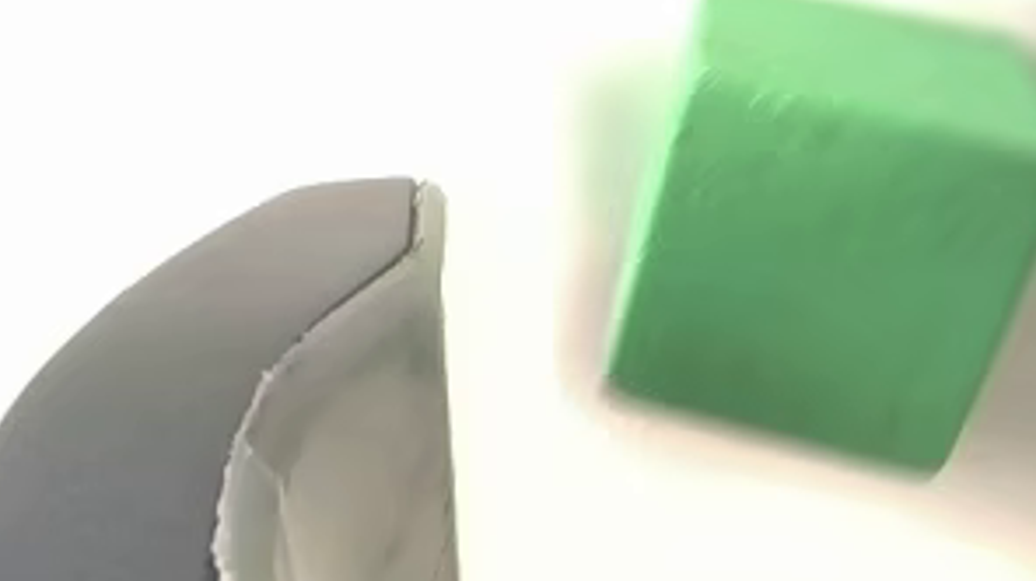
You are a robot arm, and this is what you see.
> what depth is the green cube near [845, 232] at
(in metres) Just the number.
0.143
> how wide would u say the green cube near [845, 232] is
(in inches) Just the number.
1.5
